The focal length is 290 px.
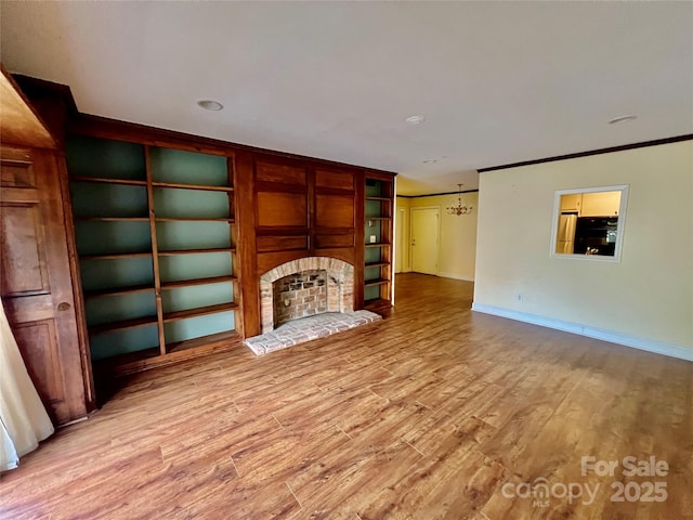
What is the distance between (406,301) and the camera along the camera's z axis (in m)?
5.84

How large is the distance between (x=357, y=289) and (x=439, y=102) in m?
3.24

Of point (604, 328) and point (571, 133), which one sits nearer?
point (571, 133)

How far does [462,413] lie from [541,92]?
8.30 feet

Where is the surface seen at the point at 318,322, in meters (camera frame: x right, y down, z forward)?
(-0.42, 0.94, 4.37)

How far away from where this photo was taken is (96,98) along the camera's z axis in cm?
220

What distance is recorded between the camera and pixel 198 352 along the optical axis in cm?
338

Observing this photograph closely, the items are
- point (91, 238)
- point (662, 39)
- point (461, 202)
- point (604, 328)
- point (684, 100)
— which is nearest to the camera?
point (662, 39)

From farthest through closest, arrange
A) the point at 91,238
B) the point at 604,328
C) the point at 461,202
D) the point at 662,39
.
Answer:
the point at 461,202
the point at 604,328
the point at 91,238
the point at 662,39

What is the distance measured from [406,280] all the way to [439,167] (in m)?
3.99

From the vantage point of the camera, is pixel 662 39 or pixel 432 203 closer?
pixel 662 39

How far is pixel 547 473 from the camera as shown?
1.78m

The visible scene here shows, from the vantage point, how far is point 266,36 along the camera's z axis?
1.49 metres

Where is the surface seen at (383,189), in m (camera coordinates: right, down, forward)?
(0.70, -1.32, 5.39)

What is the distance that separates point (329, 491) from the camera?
1676 mm

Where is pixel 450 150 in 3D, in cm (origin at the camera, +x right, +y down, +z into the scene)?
(132, -138, 365)

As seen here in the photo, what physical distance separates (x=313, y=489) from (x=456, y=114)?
2.95 metres

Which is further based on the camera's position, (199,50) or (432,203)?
(432,203)

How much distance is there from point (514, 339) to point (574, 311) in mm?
1070

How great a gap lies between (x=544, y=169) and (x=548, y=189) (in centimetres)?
30

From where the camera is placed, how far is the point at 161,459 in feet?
6.25

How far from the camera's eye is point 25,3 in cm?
125

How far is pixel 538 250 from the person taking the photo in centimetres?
442
